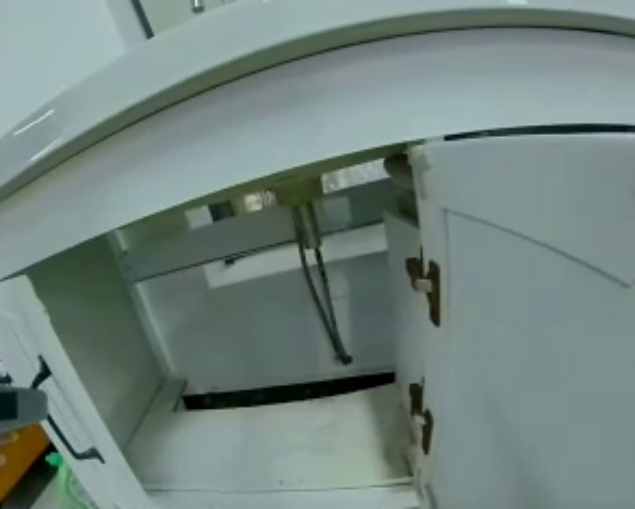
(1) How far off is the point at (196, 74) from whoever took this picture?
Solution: 10.1 inches
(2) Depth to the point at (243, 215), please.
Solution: 30.4 inches
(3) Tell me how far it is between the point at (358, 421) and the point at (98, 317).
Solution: 22.5 inches
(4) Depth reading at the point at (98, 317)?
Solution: 22.6 inches
